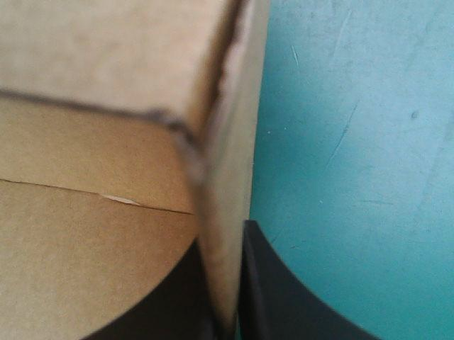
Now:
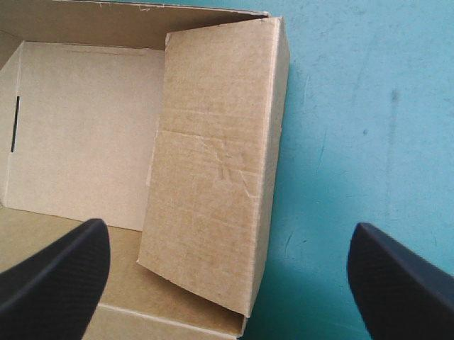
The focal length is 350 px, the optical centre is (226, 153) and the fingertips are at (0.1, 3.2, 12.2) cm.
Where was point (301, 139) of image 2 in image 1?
[317, 110]
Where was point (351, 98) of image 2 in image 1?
[407, 58]
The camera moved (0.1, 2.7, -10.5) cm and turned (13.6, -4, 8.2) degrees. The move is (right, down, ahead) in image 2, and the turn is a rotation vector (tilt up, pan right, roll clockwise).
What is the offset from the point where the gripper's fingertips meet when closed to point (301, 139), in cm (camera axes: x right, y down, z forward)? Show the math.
Same point in image 1: (317, 110)
Lens distortion: small
With the camera's turn undone = (317, 110) rotated by (-13.6, 4, -8.2) degrees = (342, 179)
Disparity in x = 342 - 301 = 41 px
Pixels from centre = 342 - 226 = 116 px
Depth = (focal length × move right - pixels from centre × move ahead) / disparity = (350 × 0.1 - 116 × (-10.5)) / 41 = (35 - (-1218)) / 41 = 1253 / 41 = 30.6 cm
Right of the camera = (x - centre x) × depth / focal length = (301 - 226) × 30.6 / 350 = 6.6 cm
Down from the camera = (y - centre y) × depth / focal length = (139 - 153) × 30.6 / 350 = -1.2 cm
Offset = (right, down, depth) - fingertips = (6.6, -1.2, 30.6) - (0.1, 3.2, 12.2) = (6.5, -4.4, 18.4) cm
Is that point where the fingertips would close? no
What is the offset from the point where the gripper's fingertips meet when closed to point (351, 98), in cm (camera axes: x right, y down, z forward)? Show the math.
Same point in image 1: (407, 58)
Lens distortion: small
With the camera's turn undone = (407, 58) rotated by (-13.6, 4, -8.2) degrees = (421, 115)
Disparity in x = 421 - 351 = 70 px
Pixels from centre = 421 - 226 = 195 px
Depth = (focal length × move right - pixels from centre × move ahead) / disparity = (350 × 0.1 - 195 × (-10.5)) / 70 = (35 - (-2047.5)) / 70 = 2082.5 / 70 = 29.8 cm
Right of the camera = (x - centre x) × depth / focal length = (351 - 226) × 29.8 / 350 = 10.6 cm
Down from the camera = (y - centre y) × depth / focal length = (98 - 153) × 29.8 / 350 = -4.7 cm
Offset = (right, down, depth) - fingertips = (10.6, -4.7, 29.8) - (0.1, 3.2, 12.2) = (10.5, -7.9, 17.6) cm
Is that point where the fingertips would close? no
